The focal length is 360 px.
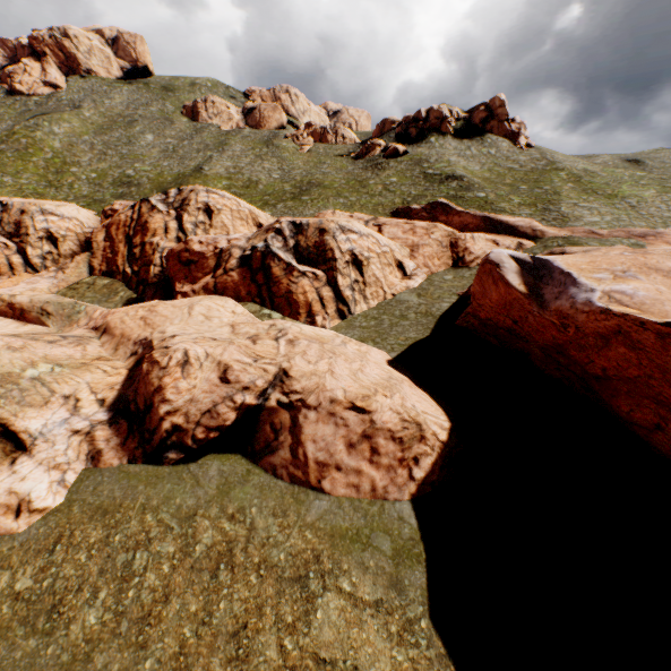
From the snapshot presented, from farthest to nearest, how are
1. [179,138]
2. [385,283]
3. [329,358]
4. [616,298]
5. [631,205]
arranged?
[179,138] → [631,205] → [385,283] → [329,358] → [616,298]

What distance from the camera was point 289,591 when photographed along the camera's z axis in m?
11.4

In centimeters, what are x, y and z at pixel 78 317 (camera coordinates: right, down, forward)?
(-1856, -132, 2622)

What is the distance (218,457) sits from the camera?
15664 mm

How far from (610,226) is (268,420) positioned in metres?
36.3

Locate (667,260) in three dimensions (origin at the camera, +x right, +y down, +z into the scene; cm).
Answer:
(1403, -317, 1521)

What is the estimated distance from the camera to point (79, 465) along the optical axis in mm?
15342

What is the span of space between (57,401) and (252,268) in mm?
13771

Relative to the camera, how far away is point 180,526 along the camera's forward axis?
13.3m

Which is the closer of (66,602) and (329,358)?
(66,602)

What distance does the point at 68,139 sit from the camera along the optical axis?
216 feet

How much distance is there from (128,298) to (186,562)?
23651 millimetres

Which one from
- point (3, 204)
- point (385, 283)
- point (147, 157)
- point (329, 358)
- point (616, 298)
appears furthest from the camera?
point (147, 157)

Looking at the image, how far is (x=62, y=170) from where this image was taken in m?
59.9

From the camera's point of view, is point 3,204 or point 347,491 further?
point 3,204

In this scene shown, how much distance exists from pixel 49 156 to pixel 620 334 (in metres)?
81.7

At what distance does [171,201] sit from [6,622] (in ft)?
111

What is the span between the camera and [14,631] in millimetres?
10934

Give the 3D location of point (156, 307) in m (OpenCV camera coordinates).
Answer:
(-11.68, -1.86, 23.66)

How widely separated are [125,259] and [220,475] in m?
25.9

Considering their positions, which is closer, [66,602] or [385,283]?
[66,602]

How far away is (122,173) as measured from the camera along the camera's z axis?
61.1 meters

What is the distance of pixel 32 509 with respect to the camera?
45.4 feet
